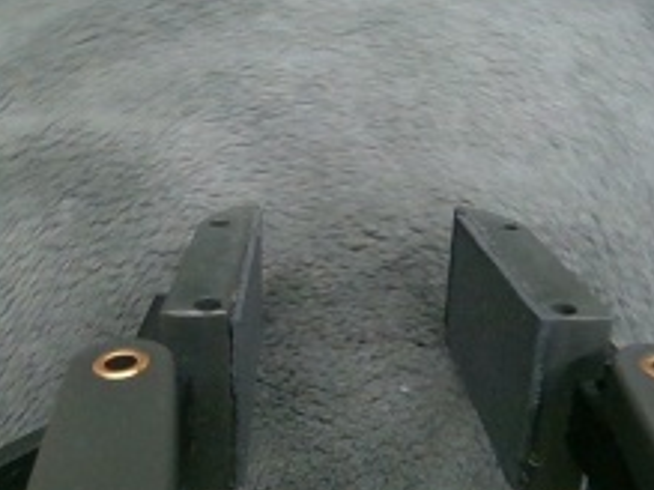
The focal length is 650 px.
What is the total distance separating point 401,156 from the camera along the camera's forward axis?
13.9cm

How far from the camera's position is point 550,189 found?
139mm

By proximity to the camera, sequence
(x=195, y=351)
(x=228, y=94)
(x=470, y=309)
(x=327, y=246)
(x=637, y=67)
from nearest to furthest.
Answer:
1. (x=195, y=351)
2. (x=470, y=309)
3. (x=327, y=246)
4. (x=228, y=94)
5. (x=637, y=67)

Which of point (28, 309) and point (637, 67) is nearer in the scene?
point (28, 309)

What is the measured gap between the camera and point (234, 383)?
76mm

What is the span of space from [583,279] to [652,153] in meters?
0.042

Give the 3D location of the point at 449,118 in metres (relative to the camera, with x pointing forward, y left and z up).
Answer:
(0.148, -0.028, 0.029)

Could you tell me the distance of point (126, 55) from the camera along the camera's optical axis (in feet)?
0.489

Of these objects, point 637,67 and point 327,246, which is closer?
point 327,246

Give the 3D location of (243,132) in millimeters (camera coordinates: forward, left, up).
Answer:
(138, 18, 24)

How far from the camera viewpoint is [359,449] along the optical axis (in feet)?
0.333

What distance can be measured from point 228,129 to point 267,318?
1.81 inches

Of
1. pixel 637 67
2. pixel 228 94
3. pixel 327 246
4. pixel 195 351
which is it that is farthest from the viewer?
pixel 637 67

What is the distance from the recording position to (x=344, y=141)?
140 mm

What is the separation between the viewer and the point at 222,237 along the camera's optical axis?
9.3cm

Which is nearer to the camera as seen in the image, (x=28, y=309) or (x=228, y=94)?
(x=28, y=309)

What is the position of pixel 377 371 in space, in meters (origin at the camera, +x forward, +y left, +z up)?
(0.109, -0.008, -0.021)

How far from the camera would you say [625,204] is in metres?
0.139

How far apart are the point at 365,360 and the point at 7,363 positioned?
2.31 inches

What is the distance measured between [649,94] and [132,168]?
12.6cm

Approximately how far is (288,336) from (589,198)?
0.072m

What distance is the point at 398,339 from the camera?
114 mm
